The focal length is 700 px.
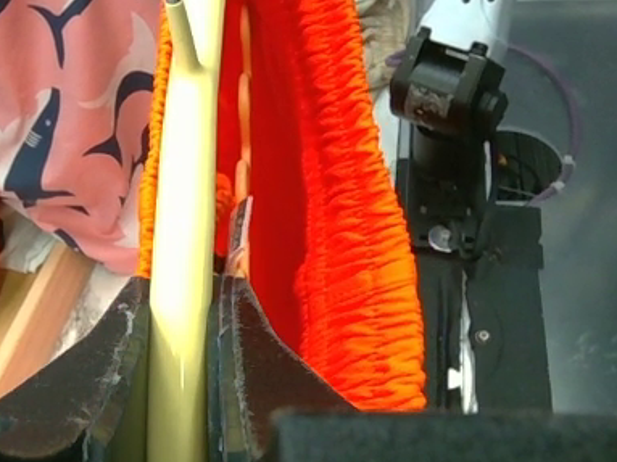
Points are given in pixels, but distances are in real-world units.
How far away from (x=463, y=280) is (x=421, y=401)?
0.39 m

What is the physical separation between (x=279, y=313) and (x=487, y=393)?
338 millimetres

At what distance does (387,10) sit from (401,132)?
0.17 metres

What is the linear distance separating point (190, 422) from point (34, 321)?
19.56 inches

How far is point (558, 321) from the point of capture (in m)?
0.58

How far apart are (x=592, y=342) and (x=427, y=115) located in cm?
21.6

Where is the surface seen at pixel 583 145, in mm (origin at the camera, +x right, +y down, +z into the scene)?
(257, -81, 689)

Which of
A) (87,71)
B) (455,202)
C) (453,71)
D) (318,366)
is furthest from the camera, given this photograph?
(455,202)

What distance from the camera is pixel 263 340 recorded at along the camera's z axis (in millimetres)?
105

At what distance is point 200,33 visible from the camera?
0.16 metres

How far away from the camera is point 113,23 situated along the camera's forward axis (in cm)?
48.5

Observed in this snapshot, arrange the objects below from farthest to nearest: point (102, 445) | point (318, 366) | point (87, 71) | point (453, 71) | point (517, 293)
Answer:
point (517, 293) > point (453, 71) > point (87, 71) > point (318, 366) > point (102, 445)

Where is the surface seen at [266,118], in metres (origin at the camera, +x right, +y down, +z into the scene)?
(-0.016, -0.042, 0.260)

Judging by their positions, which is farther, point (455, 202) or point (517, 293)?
point (455, 202)

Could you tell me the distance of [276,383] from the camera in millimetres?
89

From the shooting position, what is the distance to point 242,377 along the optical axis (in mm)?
90

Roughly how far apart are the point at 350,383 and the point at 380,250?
47mm

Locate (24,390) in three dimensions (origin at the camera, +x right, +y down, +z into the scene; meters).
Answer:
(-0.035, 0.020, 0.083)

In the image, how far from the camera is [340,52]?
25.2 centimetres

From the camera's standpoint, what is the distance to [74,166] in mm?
529

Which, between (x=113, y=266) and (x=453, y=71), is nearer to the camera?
(x=453, y=71)

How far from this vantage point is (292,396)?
0.09 m

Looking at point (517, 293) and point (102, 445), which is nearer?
point (102, 445)
